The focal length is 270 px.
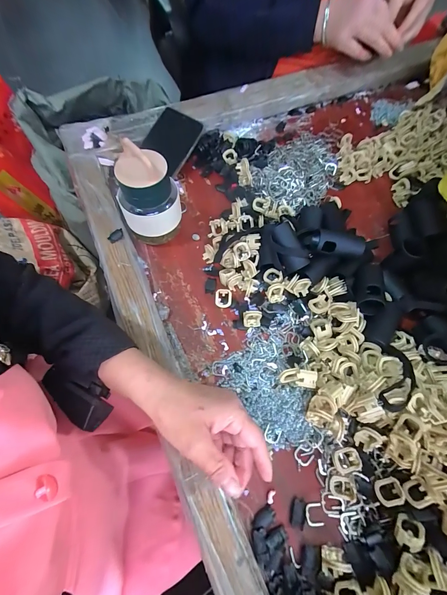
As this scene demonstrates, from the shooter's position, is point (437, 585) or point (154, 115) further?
point (154, 115)

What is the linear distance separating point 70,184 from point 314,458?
723mm

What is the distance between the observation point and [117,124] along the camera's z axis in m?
0.48

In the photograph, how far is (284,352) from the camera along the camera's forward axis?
1.114 ft

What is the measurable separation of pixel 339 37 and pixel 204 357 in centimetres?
54.7

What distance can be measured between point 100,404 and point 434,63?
0.78m

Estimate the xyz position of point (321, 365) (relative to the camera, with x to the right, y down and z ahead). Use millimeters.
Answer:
(114, 79, 316)

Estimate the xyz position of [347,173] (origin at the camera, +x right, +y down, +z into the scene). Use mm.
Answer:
(207, -208, 455)

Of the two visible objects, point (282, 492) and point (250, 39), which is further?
point (250, 39)

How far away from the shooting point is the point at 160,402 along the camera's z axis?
8.68 inches

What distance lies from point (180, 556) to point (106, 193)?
1.675ft

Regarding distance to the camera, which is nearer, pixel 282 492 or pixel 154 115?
pixel 282 492

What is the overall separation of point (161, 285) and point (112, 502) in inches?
9.90

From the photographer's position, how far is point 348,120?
51.9 cm

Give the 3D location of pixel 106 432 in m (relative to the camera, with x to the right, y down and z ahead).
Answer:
(-0.138, 0.160, 0.323)

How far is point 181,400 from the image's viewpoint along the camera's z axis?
223 millimetres

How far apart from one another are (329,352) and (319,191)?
267 mm

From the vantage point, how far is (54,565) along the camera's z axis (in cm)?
16.1

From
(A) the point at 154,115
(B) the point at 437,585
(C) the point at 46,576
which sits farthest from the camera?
(A) the point at 154,115

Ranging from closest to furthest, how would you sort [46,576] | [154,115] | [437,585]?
[46,576], [437,585], [154,115]

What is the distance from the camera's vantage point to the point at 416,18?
1.523 feet

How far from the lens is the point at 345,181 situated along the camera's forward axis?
0.46 m

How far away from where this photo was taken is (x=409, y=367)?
0.943ft
